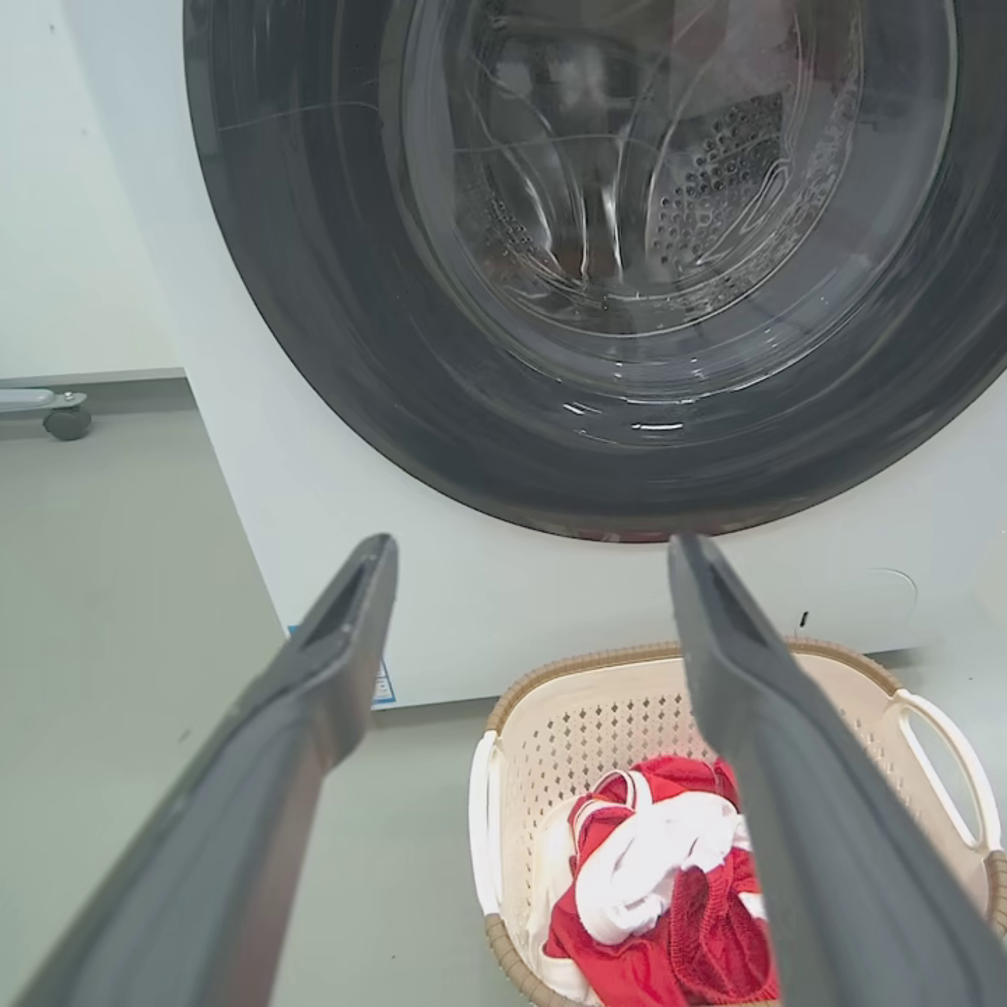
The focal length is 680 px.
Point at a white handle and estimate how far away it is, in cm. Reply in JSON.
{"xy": [480, 799], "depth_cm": 40.3}
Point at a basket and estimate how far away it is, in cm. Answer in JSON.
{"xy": [592, 715], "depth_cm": 52.8}
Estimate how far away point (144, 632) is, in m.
0.796
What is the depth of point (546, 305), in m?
0.441
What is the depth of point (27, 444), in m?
1.198
